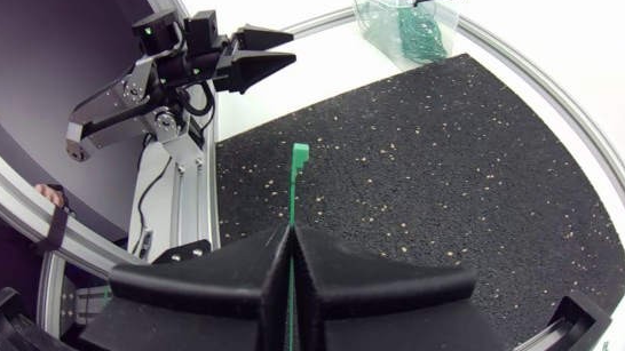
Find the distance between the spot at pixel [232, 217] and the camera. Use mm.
approx. 383 millimeters
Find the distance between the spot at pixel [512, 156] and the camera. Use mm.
approx. 315 millimeters
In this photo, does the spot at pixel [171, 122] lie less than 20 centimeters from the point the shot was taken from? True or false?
false
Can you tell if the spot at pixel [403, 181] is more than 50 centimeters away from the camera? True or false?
false
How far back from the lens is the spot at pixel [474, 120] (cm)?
approx. 36.9 centimeters
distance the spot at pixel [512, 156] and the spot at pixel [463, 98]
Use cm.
approx. 14.4 centimeters
